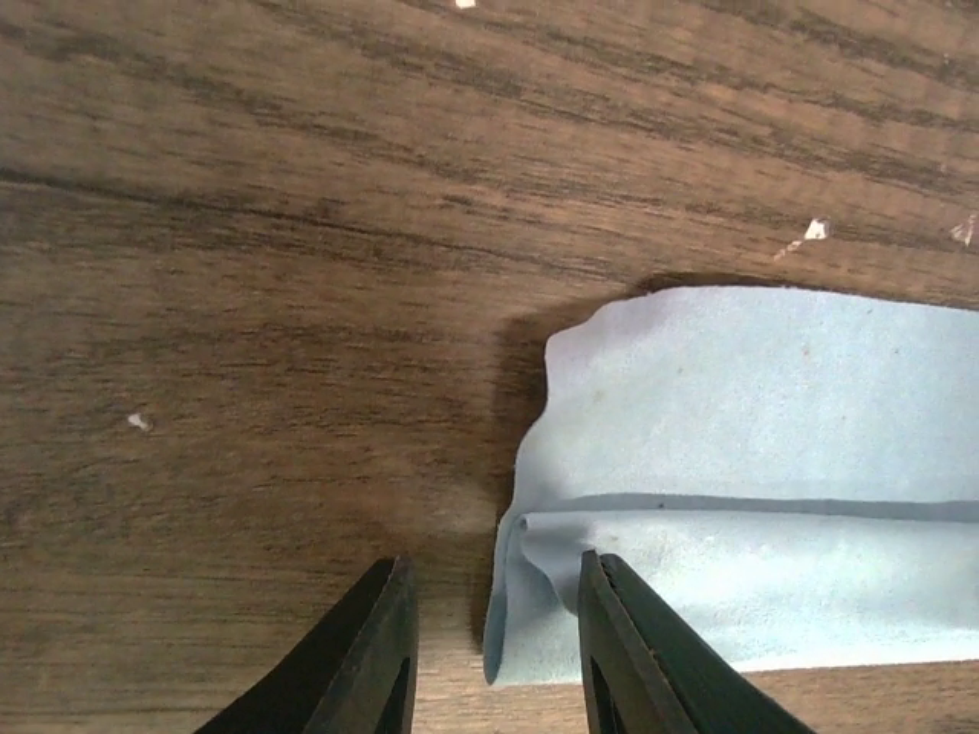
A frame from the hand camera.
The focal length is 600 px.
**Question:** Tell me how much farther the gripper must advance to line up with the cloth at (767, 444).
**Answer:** 0.021 m

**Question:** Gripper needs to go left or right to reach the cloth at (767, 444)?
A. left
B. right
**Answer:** B.

